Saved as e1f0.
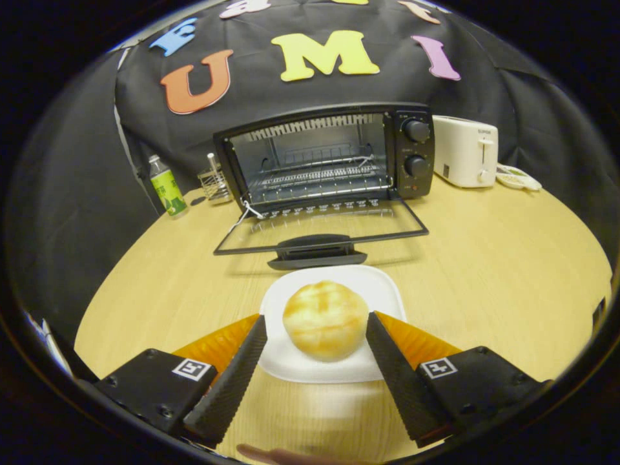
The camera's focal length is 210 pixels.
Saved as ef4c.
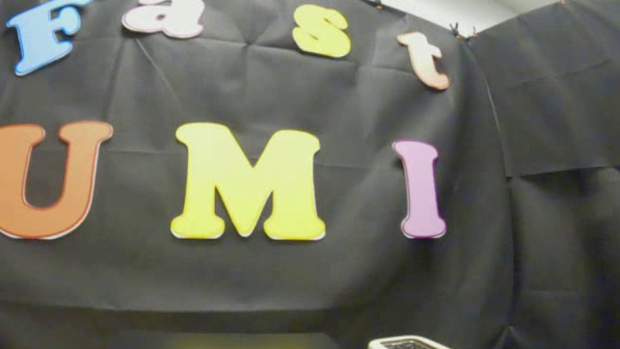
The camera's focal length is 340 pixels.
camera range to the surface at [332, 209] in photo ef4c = 81.6 cm
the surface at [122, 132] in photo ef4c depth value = 69.8 cm
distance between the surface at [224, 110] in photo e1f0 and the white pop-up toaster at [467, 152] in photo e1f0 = 71.1 cm
